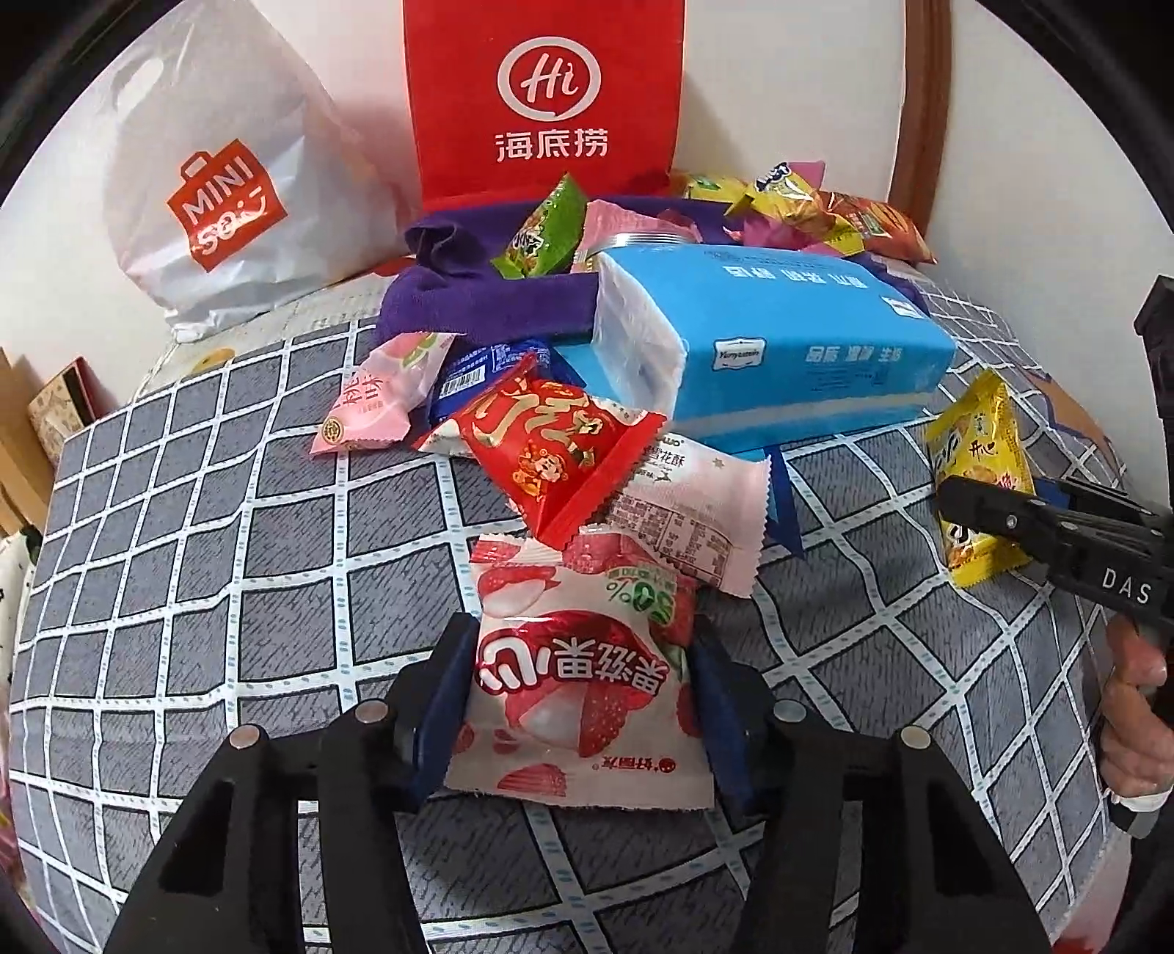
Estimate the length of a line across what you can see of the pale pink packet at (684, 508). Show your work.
Real size ~ 4.6 cm
Opposite edges: (621, 490), (764, 532)
Apparent size = sqrt((764 - 621)**2 + (532 - 490)**2) = 149 px
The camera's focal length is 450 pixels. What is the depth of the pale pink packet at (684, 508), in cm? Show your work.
Distance from the camera = focal length * real size / apparent size = 450 * 4.6 / 149 = 13.9 cm
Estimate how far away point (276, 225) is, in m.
0.232
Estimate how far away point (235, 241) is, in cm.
22.3
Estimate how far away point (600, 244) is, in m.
0.224
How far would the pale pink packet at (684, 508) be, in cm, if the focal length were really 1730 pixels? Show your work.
Distance from the camera = focal length * real size / apparent size = 1730 * 4.6 / 149 = 53.4 cm
